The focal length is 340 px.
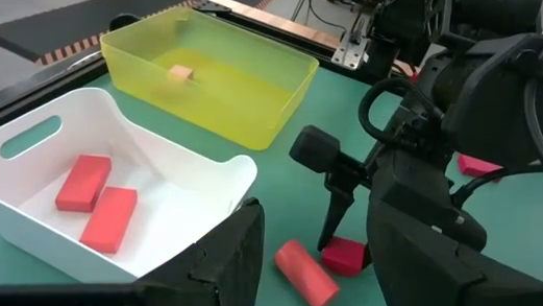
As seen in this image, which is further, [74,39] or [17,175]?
[74,39]

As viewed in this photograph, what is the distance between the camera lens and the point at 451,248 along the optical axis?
0.233 ft

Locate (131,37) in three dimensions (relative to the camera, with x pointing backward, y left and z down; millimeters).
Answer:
(-487, 198, -164)

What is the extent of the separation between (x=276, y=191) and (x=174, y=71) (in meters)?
0.251

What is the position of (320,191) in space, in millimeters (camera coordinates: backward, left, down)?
(-407, -60, 47)

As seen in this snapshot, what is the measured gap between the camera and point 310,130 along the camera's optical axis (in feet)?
0.979

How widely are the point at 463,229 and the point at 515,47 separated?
14.9cm

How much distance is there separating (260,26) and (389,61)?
27.9 centimetres

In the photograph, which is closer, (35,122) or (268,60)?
(35,122)

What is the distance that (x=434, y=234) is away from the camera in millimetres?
78

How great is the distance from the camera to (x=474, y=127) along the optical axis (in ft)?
0.627

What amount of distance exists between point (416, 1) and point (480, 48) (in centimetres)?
36.2

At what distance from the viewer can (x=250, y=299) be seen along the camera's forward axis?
0.281ft

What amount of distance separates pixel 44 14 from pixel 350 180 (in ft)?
8.718

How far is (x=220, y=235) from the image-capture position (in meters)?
0.080

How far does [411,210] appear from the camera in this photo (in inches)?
9.02

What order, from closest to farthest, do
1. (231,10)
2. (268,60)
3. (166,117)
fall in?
(166,117) < (268,60) < (231,10)

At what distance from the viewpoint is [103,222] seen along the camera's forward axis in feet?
0.994

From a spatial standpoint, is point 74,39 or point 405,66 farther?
point 74,39

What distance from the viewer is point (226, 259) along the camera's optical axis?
6.7 centimetres

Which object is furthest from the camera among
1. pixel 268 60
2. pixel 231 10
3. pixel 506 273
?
pixel 231 10

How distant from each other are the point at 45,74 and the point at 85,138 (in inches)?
6.62

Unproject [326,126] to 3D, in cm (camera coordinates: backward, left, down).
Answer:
(-50.8, -8.4, -3.9)
